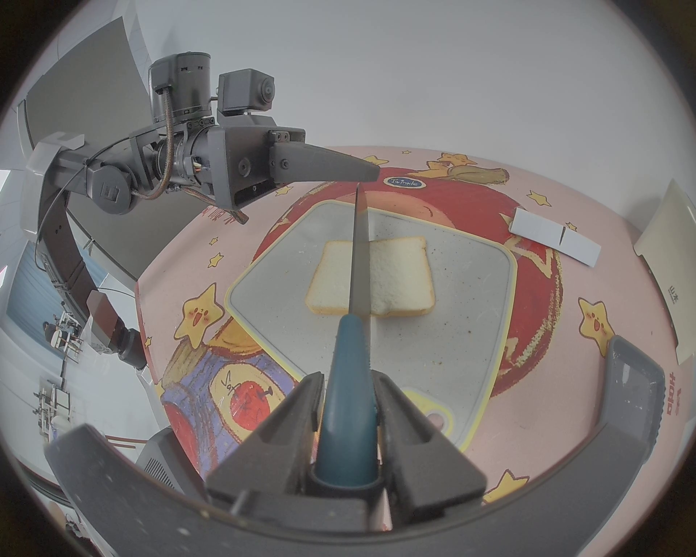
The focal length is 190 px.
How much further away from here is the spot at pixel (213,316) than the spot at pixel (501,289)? 5.1 cm
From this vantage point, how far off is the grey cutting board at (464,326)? 12.4 cm
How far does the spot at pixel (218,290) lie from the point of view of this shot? 20.6 cm
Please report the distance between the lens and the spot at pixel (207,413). 12.0 cm
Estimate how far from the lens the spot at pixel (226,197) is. 9.5 cm
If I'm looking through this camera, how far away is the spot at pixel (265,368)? 13.9 cm
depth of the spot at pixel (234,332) 16.6 cm
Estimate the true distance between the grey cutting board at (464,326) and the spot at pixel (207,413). 22.8 cm
